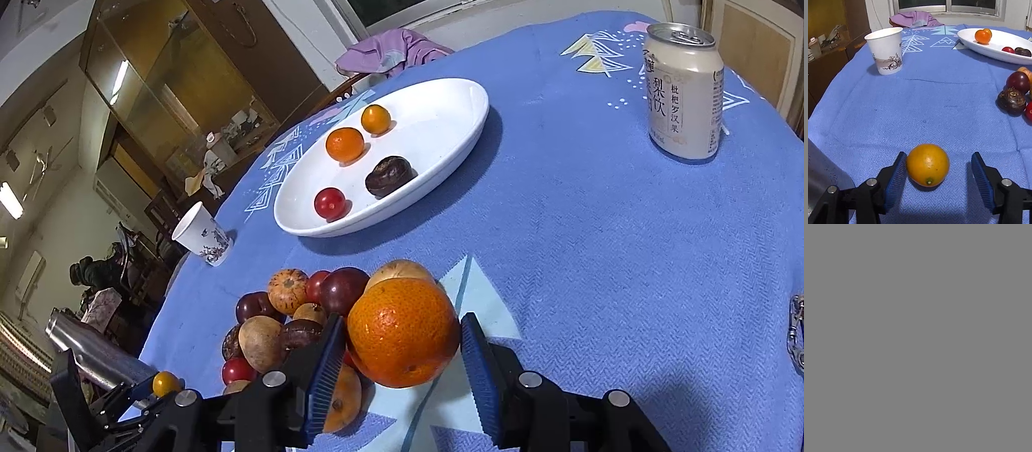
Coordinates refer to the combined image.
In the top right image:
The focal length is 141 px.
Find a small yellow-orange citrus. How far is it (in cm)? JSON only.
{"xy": [928, 164], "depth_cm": 9.2}
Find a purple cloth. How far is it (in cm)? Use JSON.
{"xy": [914, 19], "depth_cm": 88.0}
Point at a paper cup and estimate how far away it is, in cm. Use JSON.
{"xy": [886, 50], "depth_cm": 21.3}
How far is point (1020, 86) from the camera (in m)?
0.181
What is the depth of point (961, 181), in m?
0.122
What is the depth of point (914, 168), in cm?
9.4
